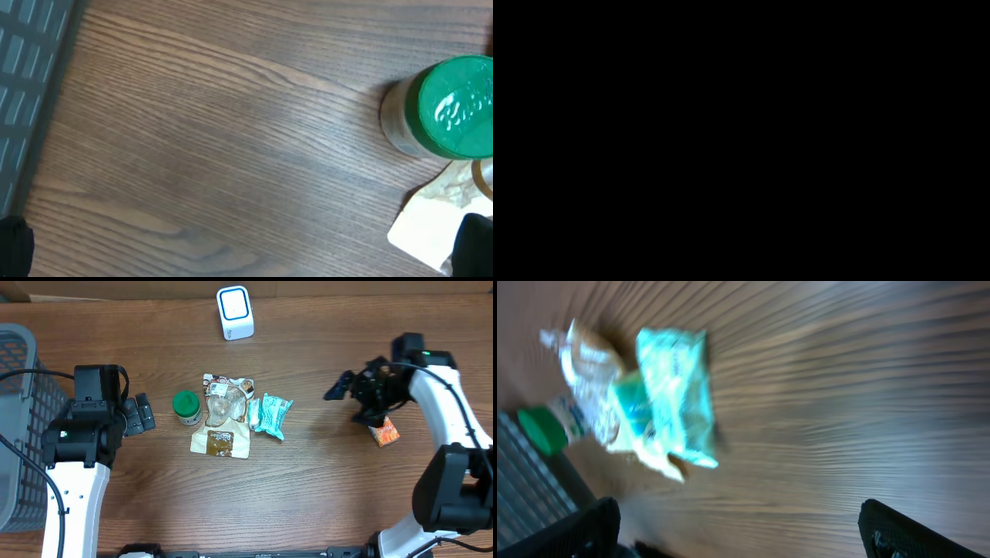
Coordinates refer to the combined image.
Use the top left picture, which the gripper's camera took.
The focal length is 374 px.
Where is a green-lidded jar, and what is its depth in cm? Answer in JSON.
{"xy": [470, 109], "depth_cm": 22.6}
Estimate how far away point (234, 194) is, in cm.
31.9
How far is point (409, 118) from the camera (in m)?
0.238
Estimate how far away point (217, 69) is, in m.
0.334
